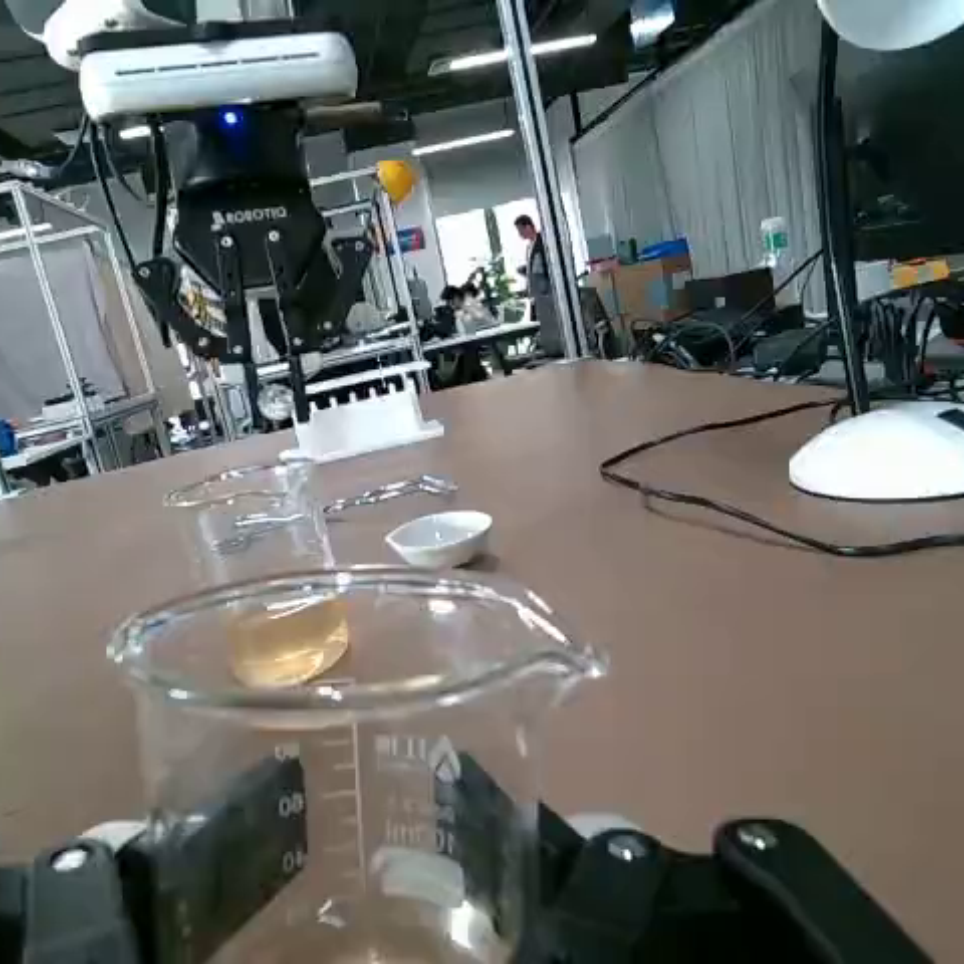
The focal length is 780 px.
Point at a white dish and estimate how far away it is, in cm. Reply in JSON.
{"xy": [444, 541], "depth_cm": 50.0}
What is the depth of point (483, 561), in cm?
49.7
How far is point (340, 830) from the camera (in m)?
0.115
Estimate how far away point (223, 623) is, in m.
0.187
